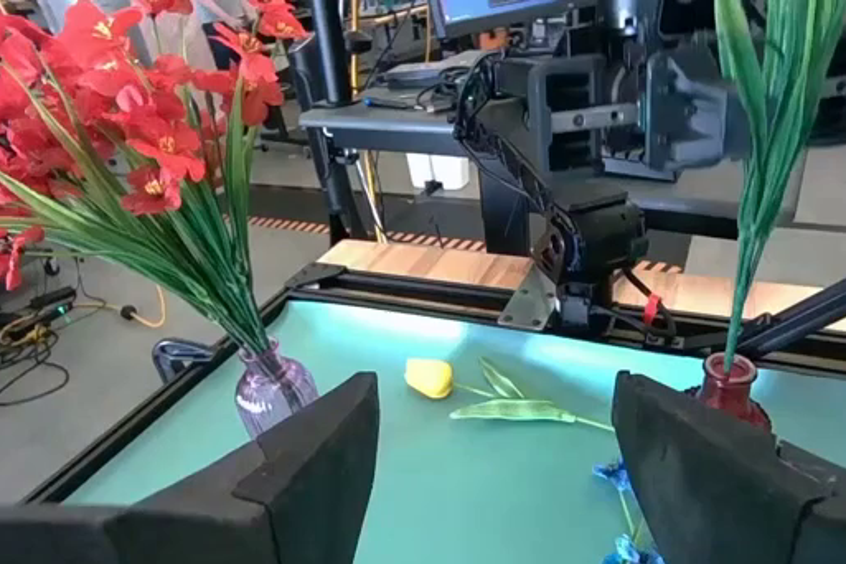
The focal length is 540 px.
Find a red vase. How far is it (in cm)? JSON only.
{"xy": [723, 394], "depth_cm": 31.9}
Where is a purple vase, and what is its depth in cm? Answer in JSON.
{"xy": [276, 390], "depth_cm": 39.6}
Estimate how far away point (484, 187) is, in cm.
83.4
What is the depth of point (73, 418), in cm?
184.0
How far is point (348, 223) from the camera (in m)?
2.488
